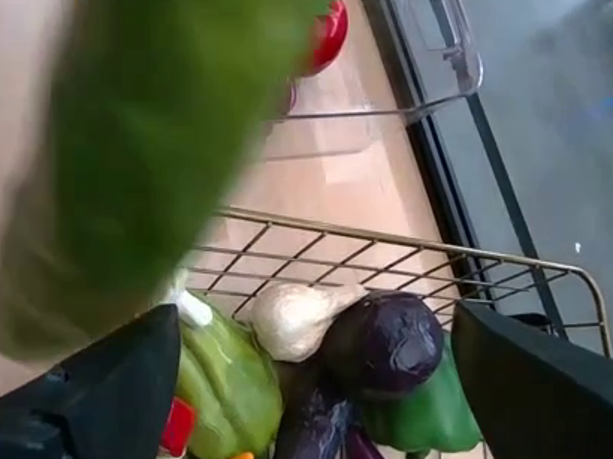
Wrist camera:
Toward the big green pepper at (228, 383), how far does the eggplant at (380, 350) need to go in each camera direction: left/right, up/down, forward/back?
Options: left: 0.081 m, down: 0.016 m, back: 0.004 m | right: 0.081 m, down: 0.016 m, back: 0.004 m
left: 0.081 m, down: 0.016 m, back: 0.004 m
Is the eggplant less than 0.1 m wide?
Options: No | Yes
Yes
